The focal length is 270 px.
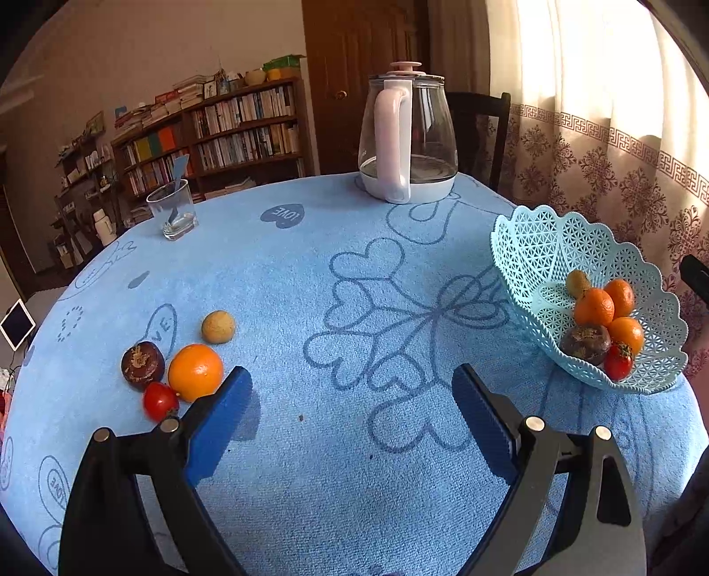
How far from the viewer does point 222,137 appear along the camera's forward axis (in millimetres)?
1505

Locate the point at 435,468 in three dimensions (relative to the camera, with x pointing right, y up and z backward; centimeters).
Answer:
(4.4, -9.4, -11.8)

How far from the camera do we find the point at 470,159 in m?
1.06

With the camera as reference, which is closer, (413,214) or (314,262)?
(314,262)

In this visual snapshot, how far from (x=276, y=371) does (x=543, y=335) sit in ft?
0.55

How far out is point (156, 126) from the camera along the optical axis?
1348mm

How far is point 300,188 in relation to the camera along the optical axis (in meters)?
0.43

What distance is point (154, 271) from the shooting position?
280mm

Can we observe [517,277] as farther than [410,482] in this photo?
Yes

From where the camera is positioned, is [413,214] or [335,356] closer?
[335,356]

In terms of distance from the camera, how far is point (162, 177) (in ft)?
5.37

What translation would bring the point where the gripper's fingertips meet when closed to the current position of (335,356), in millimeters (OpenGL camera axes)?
(-11, -9, -52)

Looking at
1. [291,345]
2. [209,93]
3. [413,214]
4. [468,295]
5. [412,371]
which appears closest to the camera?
[412,371]

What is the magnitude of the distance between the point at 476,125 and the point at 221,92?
1563mm

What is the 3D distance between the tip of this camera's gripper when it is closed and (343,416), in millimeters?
43

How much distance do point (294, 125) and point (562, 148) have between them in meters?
1.52

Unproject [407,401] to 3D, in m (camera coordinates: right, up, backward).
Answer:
(0.033, -0.066, -0.152)

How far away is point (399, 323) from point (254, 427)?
0.407 feet

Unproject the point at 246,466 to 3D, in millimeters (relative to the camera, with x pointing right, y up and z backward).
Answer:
(-61, -101, -125)

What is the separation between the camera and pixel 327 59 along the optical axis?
132.3cm

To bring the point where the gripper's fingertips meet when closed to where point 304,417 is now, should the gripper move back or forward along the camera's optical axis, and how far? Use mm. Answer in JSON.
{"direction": "forward", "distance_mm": 20}

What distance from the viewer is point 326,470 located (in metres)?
0.12

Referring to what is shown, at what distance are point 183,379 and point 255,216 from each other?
0.899 feet

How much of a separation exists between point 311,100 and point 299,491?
6.594ft

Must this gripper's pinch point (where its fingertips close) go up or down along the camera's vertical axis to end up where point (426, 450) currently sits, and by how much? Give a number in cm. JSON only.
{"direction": "down", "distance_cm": 5.2}

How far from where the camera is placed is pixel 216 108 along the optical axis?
4.476 feet

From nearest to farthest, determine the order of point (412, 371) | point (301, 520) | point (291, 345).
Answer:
point (301, 520) → point (412, 371) → point (291, 345)
